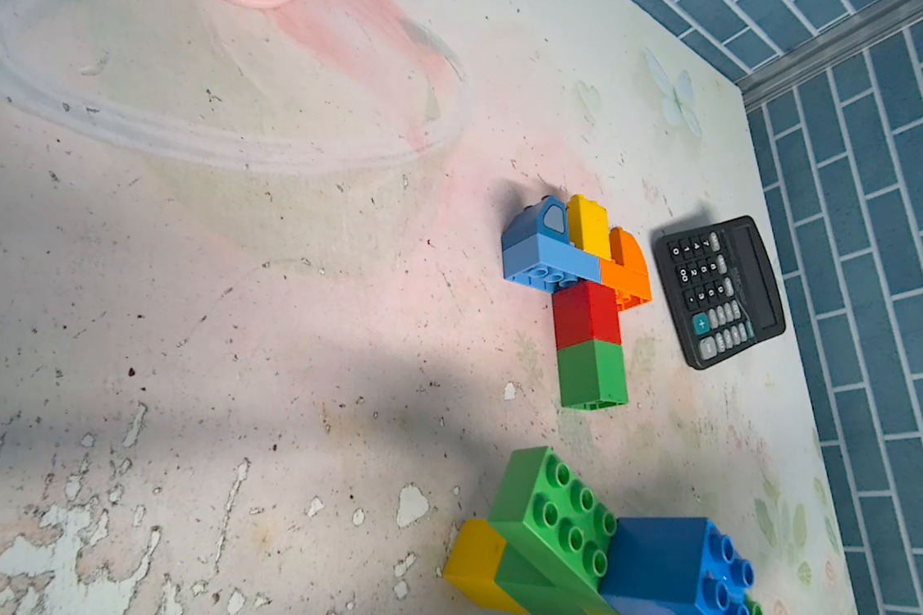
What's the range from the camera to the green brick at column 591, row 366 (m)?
0.359 m.
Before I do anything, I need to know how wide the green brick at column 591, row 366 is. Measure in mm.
43 mm.
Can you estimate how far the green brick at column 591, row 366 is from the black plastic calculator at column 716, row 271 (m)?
0.248 m.
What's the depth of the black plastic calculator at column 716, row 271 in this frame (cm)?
52.5 cm.
